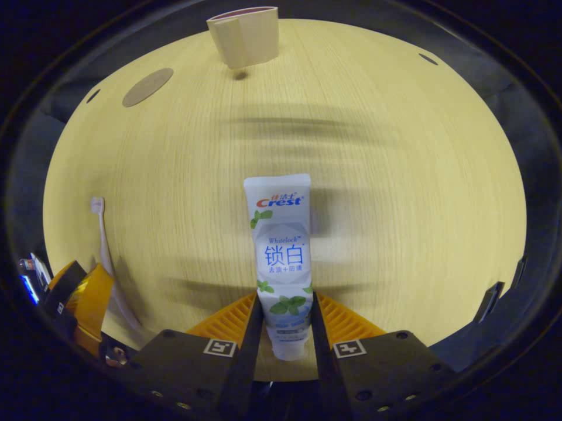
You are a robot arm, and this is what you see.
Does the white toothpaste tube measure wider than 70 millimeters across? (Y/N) N.
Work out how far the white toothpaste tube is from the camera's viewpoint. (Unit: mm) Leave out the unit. 111
